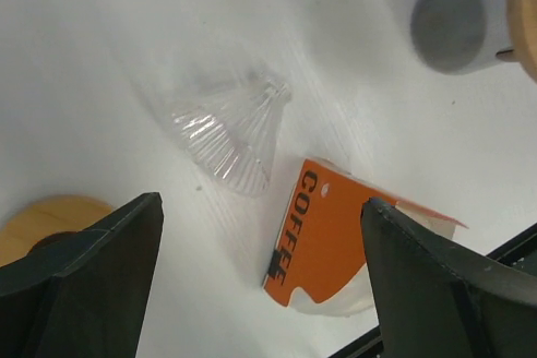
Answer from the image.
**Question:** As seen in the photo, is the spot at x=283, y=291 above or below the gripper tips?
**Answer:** below

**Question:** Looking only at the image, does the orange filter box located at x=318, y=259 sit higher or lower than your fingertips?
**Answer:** lower

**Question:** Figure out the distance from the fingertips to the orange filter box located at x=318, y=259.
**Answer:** 7.3 in

